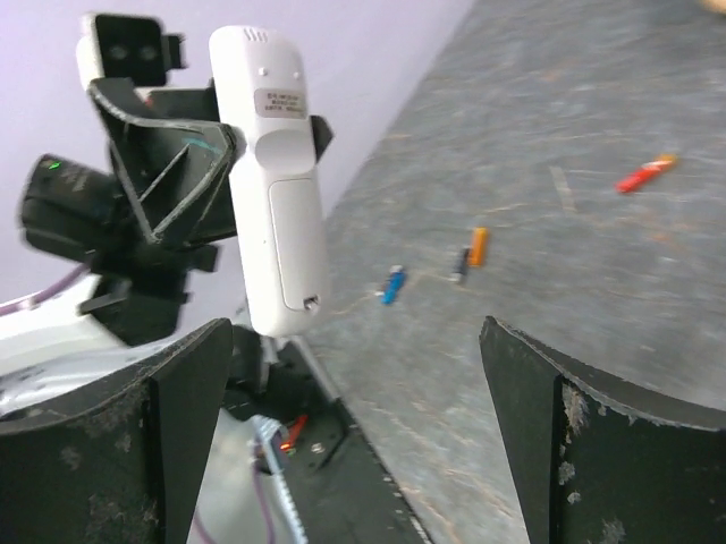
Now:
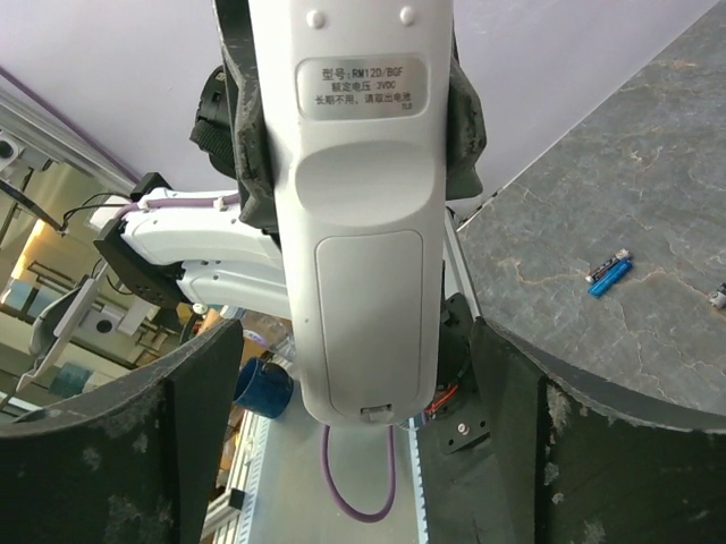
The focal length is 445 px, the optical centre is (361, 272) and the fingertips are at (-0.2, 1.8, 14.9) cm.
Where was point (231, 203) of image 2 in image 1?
[44, 299]
